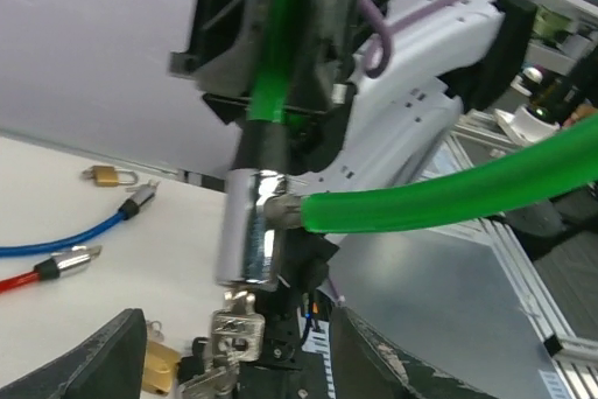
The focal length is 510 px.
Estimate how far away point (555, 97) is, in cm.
125.8
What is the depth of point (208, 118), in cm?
80.4
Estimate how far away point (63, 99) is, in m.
0.775
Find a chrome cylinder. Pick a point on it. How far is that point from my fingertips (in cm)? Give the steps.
Where the fingertips would meet: at (236, 313), depth: about 14.9 cm
Chrome cylinder: at (251, 247), depth: about 16.5 cm
Forward = object depth - fingertip depth = 16.5 - 14.9 = 1.6 cm
Right of the fingertips: about 0.5 cm
Down from the fingertips: about -1.9 cm
Total distance = sqrt(forward^2 + right^2 + down^2) = sqrt(1.6^2 + 0.5^2 + (-1.9)^2) = 2.5 cm
